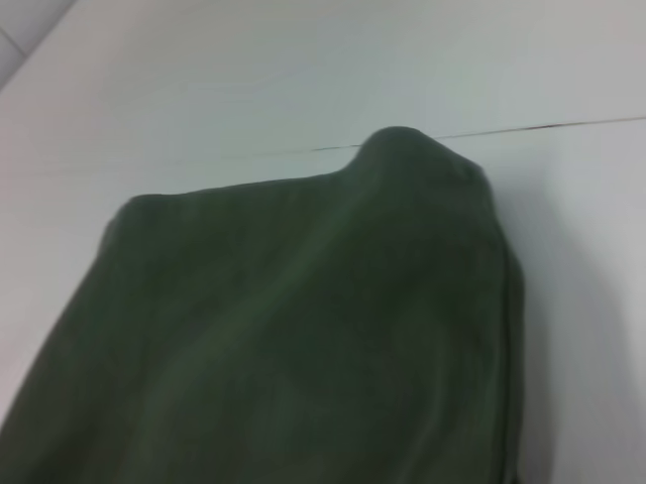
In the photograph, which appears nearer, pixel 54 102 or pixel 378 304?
pixel 378 304

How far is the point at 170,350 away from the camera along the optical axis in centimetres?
27.9

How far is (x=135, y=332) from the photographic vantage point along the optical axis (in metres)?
0.293

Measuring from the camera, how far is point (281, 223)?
0.293m

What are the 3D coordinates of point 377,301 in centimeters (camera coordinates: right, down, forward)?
(1.9, 2.3, 24.4)

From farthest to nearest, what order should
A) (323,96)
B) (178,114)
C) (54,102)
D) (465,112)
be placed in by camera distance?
(54,102) → (178,114) → (323,96) → (465,112)

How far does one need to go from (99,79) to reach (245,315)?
0.500 meters

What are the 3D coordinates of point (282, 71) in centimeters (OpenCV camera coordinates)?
(-3.8, -14.1, 49.8)

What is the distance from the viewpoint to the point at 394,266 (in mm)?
247

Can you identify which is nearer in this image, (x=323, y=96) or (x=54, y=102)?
(x=323, y=96)

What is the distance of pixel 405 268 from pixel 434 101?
0.578ft

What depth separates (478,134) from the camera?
0.349m

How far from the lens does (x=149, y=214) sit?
322mm

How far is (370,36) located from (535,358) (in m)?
0.305

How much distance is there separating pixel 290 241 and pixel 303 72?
0.241 meters

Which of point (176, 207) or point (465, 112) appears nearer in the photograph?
point (176, 207)

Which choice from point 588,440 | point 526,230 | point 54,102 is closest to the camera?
point 588,440

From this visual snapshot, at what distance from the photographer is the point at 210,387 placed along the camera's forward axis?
0.245m

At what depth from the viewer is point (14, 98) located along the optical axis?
0.748 meters

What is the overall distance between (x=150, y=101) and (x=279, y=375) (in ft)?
1.346

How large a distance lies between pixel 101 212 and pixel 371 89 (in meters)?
0.232

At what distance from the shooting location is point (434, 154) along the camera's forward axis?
27.4 cm

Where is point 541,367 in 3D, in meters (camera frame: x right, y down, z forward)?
(0.085, 0.049, 0.246)
